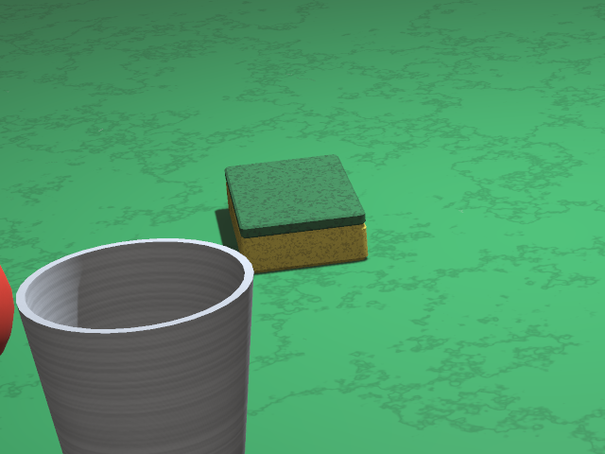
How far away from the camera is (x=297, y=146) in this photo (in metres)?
0.96

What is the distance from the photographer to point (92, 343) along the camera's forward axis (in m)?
0.52

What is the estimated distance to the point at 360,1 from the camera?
4.181 feet

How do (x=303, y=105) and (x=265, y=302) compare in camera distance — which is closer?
(x=265, y=302)

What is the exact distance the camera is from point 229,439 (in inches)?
21.96

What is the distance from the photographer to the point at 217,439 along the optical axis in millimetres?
552

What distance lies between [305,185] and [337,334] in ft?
0.41

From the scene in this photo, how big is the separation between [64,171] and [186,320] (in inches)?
17.31

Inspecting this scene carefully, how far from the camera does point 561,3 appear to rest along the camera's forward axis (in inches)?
48.01

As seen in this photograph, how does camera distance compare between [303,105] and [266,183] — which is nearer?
[266,183]

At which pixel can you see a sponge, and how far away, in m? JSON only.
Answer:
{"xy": [296, 213], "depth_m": 0.787}

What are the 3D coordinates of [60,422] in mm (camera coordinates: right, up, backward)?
(-80, -64, -552)

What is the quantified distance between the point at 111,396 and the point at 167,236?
0.31 m

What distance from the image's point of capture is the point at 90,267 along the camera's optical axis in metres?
0.59

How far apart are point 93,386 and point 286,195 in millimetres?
293

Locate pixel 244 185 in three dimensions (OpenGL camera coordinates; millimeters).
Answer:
(-29, 20, -829)

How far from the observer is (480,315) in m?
0.72

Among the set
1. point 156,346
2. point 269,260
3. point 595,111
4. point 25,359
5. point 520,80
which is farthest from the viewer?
point 520,80
